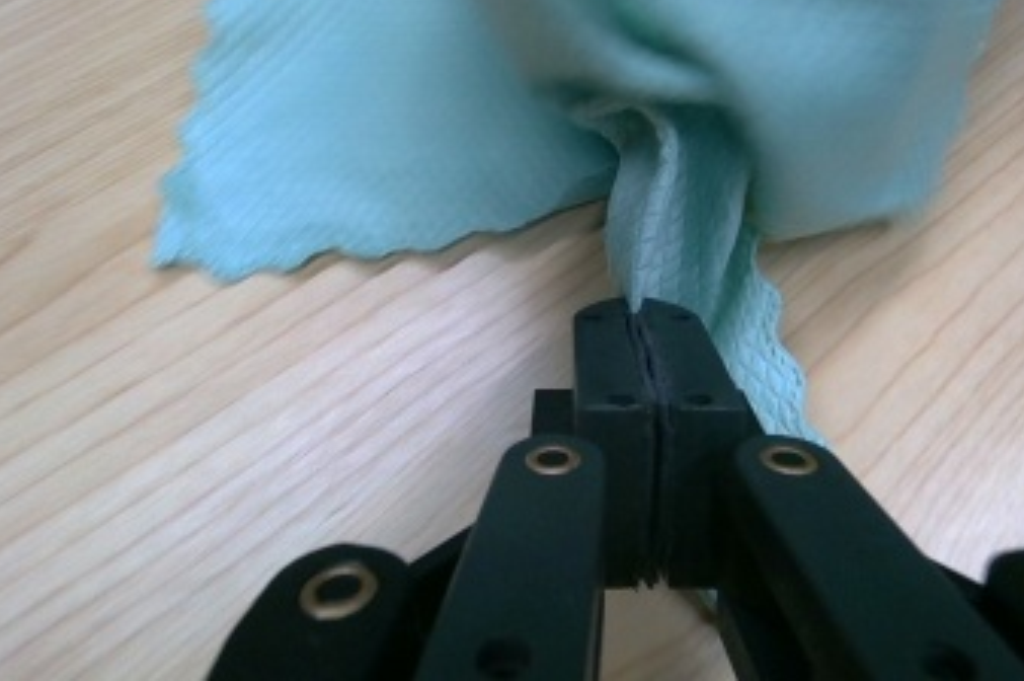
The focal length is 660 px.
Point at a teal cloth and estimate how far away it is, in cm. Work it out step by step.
Position in the image: (445, 95)
Edge pixels: (210, 7), (922, 202)
Apparent size = sqrt((922 - 210)^2 + (202 - 7)^2) = 738 px
Physical size ≈ 15.9 cm
Distance from the camera = focal length * physical size / apparent size = 660 * 15.9 / 738 = 14.2 cm
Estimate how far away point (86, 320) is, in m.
0.12
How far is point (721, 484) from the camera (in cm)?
7.3
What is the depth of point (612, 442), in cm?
7.6
